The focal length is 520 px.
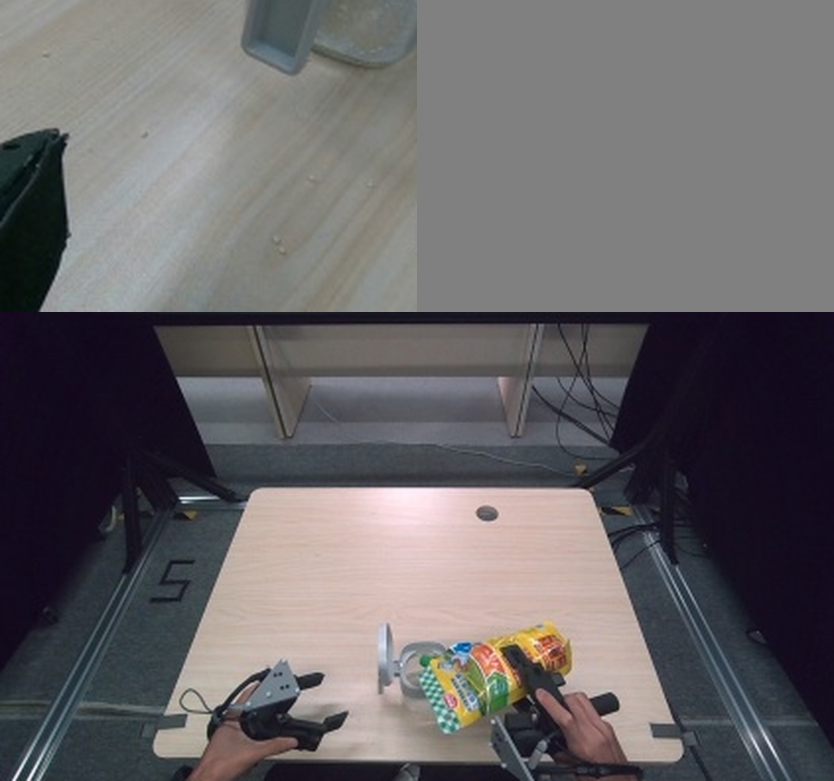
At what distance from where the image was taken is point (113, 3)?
210 mm

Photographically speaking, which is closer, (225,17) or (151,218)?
(151,218)

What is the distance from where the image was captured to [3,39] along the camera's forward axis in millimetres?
194

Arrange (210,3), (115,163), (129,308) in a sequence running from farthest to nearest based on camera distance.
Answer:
(210,3) > (115,163) > (129,308)

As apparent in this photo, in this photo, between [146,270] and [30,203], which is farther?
[146,270]

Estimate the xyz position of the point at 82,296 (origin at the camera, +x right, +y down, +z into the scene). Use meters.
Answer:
(-0.034, 0.038, 0.143)

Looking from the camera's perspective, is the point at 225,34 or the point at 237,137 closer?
the point at 237,137

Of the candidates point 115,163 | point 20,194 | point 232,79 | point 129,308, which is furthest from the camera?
point 232,79

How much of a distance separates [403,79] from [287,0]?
0.074 metres

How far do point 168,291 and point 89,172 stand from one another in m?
0.046

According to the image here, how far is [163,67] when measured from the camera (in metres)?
0.192

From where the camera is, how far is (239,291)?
0.147 m

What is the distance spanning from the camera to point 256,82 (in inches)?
7.54

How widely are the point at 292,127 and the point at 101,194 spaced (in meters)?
0.069

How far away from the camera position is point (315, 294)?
148mm

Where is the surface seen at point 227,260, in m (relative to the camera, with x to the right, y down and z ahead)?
(0.005, 0.030, 0.152)

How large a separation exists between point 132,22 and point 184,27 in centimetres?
2.1

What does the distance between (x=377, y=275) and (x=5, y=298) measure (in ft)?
0.369

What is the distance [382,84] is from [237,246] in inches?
3.50

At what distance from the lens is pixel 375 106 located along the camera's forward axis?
18.9 centimetres

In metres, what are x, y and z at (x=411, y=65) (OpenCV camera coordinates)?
(0.080, -0.036, 0.203)

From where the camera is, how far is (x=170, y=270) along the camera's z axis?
14.9cm

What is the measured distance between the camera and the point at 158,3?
0.212 m
